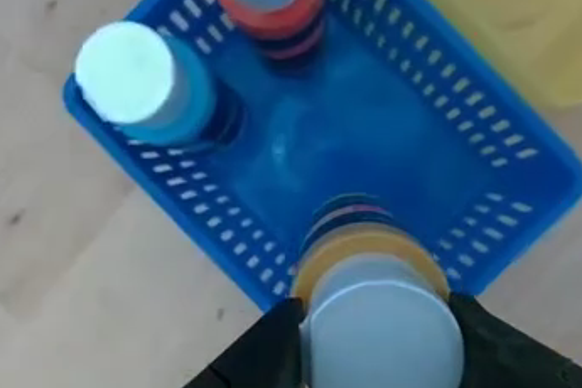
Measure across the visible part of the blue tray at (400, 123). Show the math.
True size ≈ 11.3 cm
Opposite edges: (206, 252), (441, 17)
Size in the image = √((441 − 206)² + (252 − 17)²) = 332 px
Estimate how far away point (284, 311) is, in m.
0.10
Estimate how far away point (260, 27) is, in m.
0.17
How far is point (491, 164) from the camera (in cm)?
22.7
